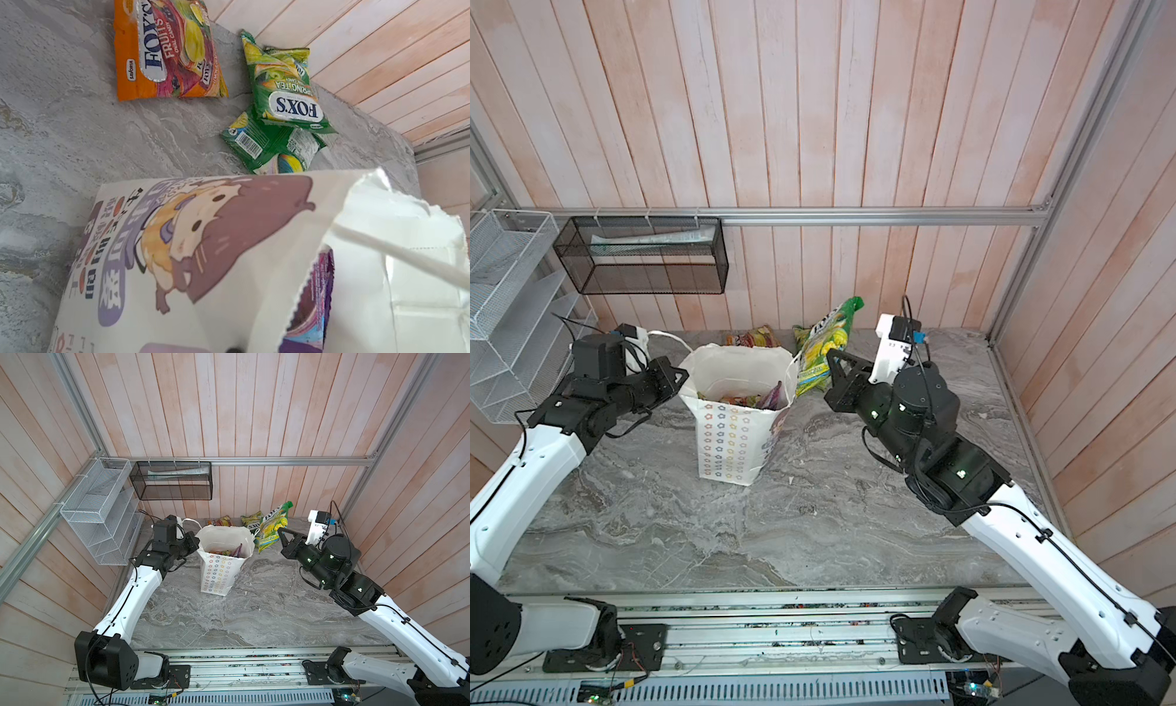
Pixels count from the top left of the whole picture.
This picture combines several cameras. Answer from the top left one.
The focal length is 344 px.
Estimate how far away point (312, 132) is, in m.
0.517
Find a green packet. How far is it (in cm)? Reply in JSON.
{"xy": [286, 93], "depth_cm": 49.0}
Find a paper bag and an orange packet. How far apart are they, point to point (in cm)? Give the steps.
Paper bag: at (104, 332), depth ~ 15.8 cm
Orange packet: at (164, 43), depth ~ 39.5 cm
Gap in the image plane ~ 20.7 cm
Depth gap = 39.5 - 15.8 = 23.7 cm
Distance = sqrt(gap in the image plane**2 + depth gap**2) = sqrt(20.7**2 + 23.7**2) = 31.5 cm
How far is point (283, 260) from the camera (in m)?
0.092
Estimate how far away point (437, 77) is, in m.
0.640
